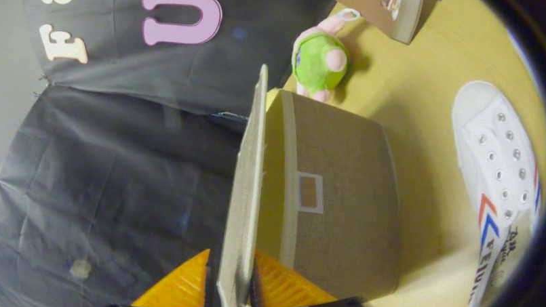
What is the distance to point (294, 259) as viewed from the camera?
0.15 meters

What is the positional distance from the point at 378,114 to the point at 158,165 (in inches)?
33.00

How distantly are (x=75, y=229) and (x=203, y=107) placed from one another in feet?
2.89

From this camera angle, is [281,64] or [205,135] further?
[205,135]

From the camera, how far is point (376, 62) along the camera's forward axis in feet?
1.12

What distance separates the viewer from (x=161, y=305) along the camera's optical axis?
0.06m

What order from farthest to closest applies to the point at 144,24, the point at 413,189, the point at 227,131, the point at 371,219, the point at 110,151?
1. the point at 227,131
2. the point at 110,151
3. the point at 144,24
4. the point at 413,189
5. the point at 371,219

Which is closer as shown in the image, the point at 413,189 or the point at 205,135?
the point at 413,189

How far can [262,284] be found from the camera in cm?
9.3

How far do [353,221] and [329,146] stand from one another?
0.09 metres

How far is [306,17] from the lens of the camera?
62.5cm

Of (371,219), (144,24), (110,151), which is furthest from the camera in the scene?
(110,151)

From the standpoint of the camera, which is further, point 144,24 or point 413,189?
point 144,24

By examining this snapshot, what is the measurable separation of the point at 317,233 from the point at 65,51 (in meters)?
1.37

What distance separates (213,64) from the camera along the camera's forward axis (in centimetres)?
81.9

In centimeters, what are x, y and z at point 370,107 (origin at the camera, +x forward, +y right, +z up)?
(35.4, 17.2, 9.1)

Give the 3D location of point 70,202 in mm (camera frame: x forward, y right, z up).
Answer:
(619, -827, -231)

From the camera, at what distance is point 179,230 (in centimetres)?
74.6

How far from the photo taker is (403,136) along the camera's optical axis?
0.28 metres

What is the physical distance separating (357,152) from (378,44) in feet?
0.86

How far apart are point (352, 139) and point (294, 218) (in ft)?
0.47

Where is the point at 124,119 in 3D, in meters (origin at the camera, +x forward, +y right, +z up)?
(0.888, -0.702, 0.202)

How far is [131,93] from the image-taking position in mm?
947
